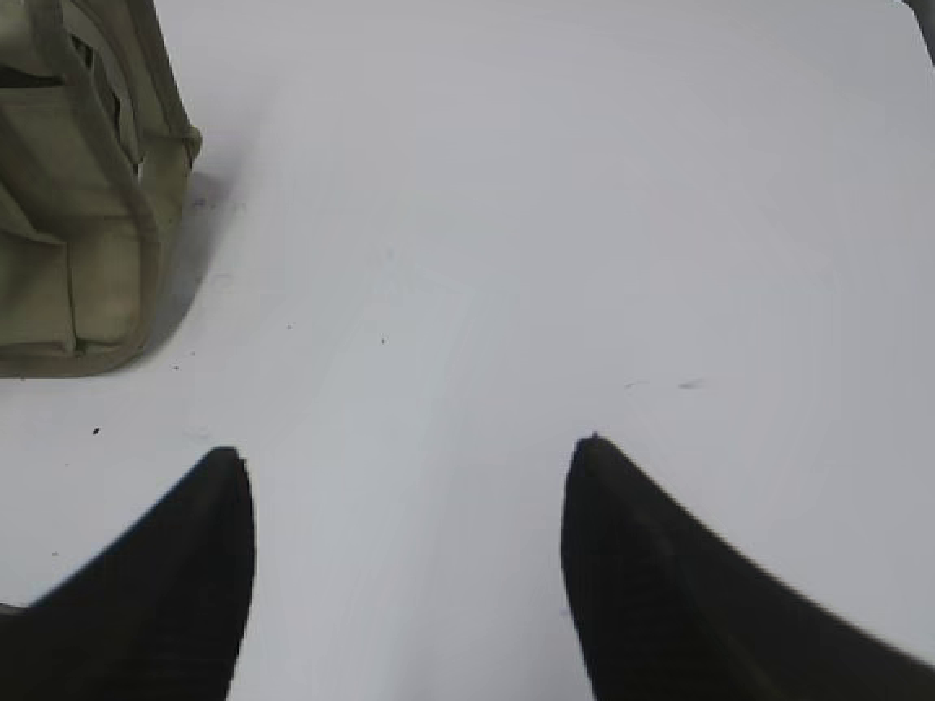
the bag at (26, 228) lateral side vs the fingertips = left
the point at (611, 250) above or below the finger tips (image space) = above
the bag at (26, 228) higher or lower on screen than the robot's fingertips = higher
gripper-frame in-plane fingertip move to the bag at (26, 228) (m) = left 0.16, down 0.02
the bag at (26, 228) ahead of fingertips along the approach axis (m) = 0.23
